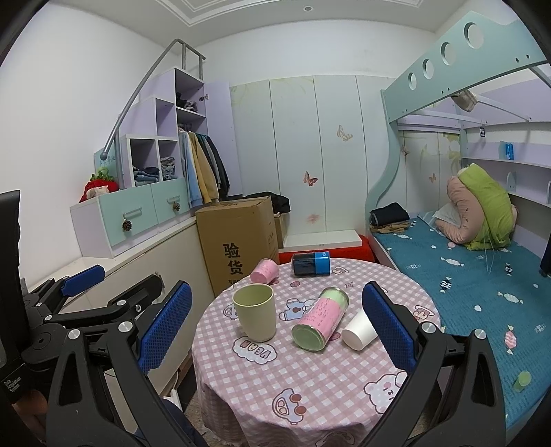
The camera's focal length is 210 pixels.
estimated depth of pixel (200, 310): 4 ft
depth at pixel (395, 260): 4 ft
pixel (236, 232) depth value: 4 ft
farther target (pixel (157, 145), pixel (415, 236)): Pixel (415, 236)
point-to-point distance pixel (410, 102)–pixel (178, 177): 6 ft
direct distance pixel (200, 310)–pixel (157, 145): 4 ft
